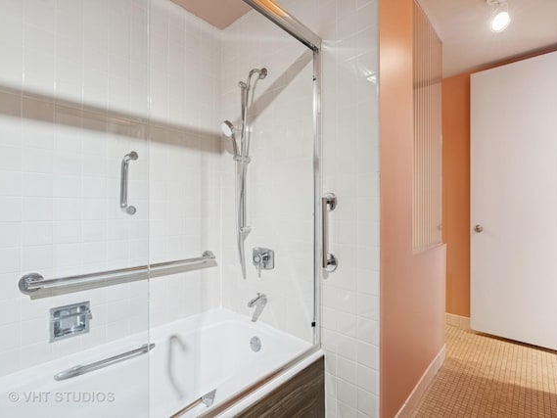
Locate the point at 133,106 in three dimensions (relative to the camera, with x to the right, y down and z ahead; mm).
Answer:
(-741, -528, 1561)

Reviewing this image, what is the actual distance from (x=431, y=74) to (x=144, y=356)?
2559mm

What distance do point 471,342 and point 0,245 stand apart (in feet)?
10.8

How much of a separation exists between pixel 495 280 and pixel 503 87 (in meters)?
1.69

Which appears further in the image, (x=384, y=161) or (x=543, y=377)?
(x=543, y=377)

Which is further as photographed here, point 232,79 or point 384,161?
point 232,79

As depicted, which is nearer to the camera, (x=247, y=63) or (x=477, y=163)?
(x=247, y=63)

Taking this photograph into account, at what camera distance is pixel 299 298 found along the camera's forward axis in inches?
64.1

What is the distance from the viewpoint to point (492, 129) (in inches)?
102

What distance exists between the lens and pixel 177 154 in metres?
1.89

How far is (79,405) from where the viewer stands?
4.23ft

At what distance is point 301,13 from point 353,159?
866mm

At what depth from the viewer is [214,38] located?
6.73 feet

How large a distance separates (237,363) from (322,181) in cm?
117

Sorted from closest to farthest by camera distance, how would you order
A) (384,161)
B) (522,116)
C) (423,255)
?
(384,161) < (423,255) < (522,116)

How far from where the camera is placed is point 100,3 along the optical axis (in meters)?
1.48

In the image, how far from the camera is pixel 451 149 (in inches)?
114

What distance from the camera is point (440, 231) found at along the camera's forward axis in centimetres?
245

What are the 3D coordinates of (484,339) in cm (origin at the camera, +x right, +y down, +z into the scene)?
(185, 117, 263)

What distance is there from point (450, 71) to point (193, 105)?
2.47 metres

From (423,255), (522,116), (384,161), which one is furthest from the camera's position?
(522,116)

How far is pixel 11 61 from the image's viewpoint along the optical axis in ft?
4.27

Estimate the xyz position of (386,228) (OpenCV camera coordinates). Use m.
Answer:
(0.50, 0.09, 1.37)
